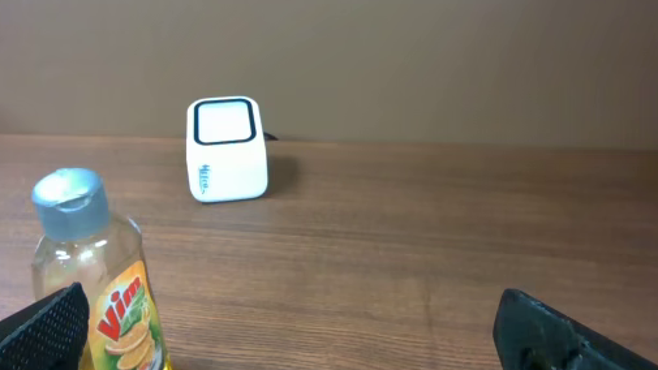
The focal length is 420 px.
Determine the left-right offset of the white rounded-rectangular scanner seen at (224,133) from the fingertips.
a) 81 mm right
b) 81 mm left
b
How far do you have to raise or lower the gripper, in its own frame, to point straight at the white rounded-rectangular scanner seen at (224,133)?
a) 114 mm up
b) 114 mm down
b
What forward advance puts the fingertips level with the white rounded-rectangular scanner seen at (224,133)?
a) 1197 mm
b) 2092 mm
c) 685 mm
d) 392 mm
d
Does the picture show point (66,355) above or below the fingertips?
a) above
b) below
b
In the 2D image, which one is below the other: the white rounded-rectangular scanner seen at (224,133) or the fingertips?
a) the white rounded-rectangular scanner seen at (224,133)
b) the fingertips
b
